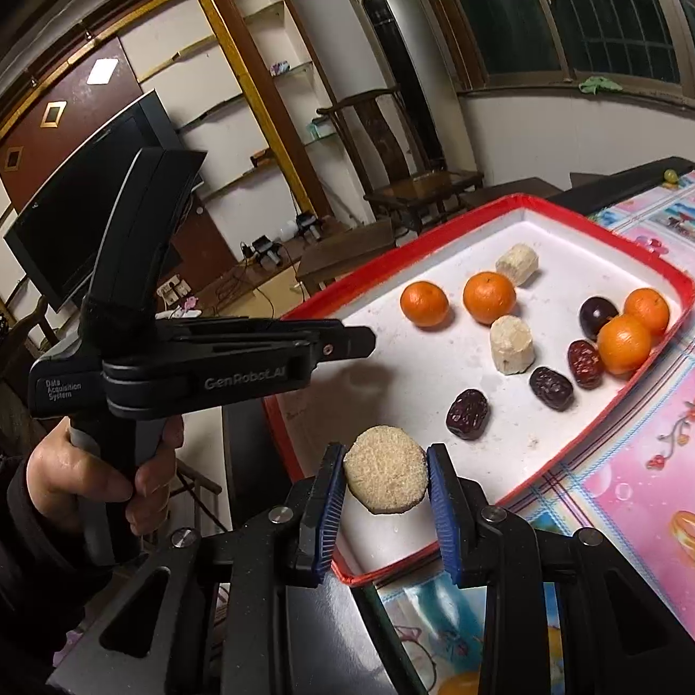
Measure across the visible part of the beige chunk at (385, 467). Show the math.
Physical span ≈ 3.2 cm
Edge pixels: (380, 425), (391, 514)
Span in pixels = √((391 - 380)² + (514 - 425)²) = 90 px
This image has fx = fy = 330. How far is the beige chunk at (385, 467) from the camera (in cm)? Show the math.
Distance = focal length × physical span / span in pixels = 330 × 3.2 / 90 = 11.7 cm
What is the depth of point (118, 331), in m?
0.087
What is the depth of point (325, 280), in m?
1.120
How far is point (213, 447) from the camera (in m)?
1.390
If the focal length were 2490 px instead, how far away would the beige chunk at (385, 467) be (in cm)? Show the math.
Distance = focal length × physical span / span in pixels = 2490 × 3.2 / 90 = 88.5 cm
